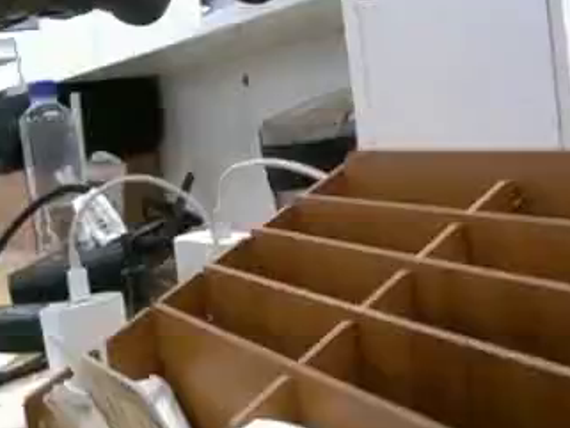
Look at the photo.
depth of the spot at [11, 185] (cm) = 106
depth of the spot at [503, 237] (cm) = 21
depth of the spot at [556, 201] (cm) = 23
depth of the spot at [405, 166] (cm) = 27
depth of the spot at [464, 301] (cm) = 20
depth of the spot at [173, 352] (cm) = 26
